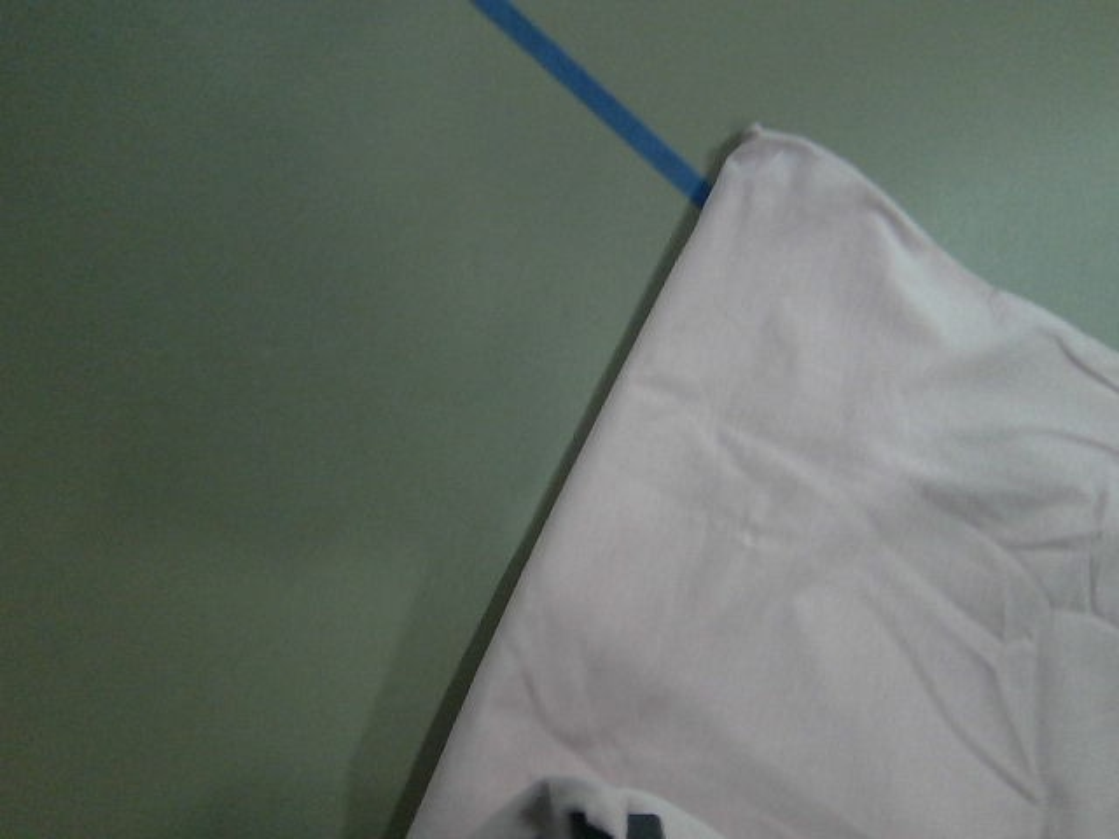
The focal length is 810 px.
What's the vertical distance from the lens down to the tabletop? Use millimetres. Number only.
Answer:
246
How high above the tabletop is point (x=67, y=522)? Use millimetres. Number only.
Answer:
0
